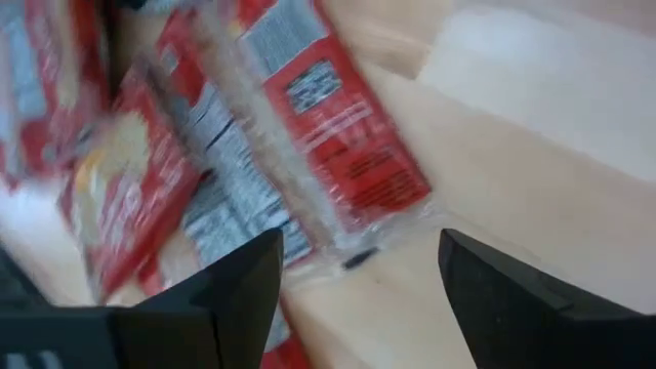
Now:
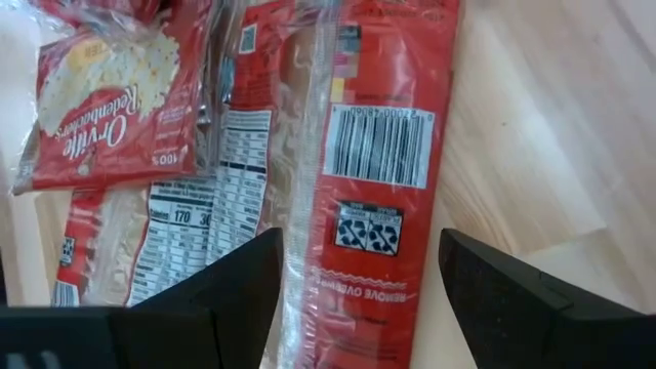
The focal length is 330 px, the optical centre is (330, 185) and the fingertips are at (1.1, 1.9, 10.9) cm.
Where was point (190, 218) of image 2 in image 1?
[221, 216]
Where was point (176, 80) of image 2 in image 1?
[151, 131]
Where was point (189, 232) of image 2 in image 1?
[226, 226]
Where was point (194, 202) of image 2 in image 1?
[217, 203]
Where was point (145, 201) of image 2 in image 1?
[184, 234]
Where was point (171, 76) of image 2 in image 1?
[145, 131]
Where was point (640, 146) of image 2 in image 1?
out of view
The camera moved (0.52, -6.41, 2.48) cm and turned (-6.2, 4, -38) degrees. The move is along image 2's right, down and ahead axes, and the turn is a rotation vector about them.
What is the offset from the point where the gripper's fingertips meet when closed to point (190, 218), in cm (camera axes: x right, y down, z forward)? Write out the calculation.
Same point in image 1: (221, 216)
Lens distortion: small
With the camera's turn undone = (221, 216) rotated by (6.2, -4, 38) degrees = (211, 99)
Disparity in y = 99 - 218 = -119 px
Pixels from centre = 99 - 185 = -86 px
Depth = (focal length * move down - pixels from centre * move ahead) / disparity = (330 * (-6.41) - (-86) * 2.48) / (-119) = (-2115.3 - (-213.28)) / (-119) = -1902.02 / (-119) = 16.0 cm
Right of the camera = (x - centre x) * depth / focal length = (190 - 330) * 16.0 / 330 = -6.8 cm
Down from the camera = (y - centre y) * depth / focal length = (218 - 185) * 16.0 / 330 = 1.6 cm
Offset = (right, down, depth) - fingertips = (-6.8, 1.6, 16.0) - (1.1, 1.9, 10.9) = (-7.9, -0.3, 5.1) cm
Between the fingers? no
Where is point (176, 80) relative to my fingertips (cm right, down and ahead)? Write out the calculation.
Same point in image 1: (151, 131)
Lens distortion: small
With the camera's turn undone = (151, 131) rotated by (6.2, -4, 38) degrees = (203, -22)
Disparity in y = -22 - 80 = -102 px
Pixels from centre = -22 - 185 = -207 px
Depth = (focal length * move down - pixels from centre * move ahead) / disparity = (330 * (-6.41) - (-207) * 2.48) / (-102) = (-2115.3 - (-513.36)) / (-102) = -1601.94 / (-102) = 15.7 cm
Right of the camera = (x - centre x) * depth / focal length = (176 - 330) * 15.7 / 330 = -7.3 cm
Down from the camera = (y - centre y) * depth / focal length = (80 - 185) * 15.7 / 330 = -5.0 cm
Offset = (right, down, depth) - fingertips = (-7.3, -5.0, 15.7) - (1.1, 1.9, 10.9) = (-8.4, -6.9, 4.8) cm
Between the fingers? no
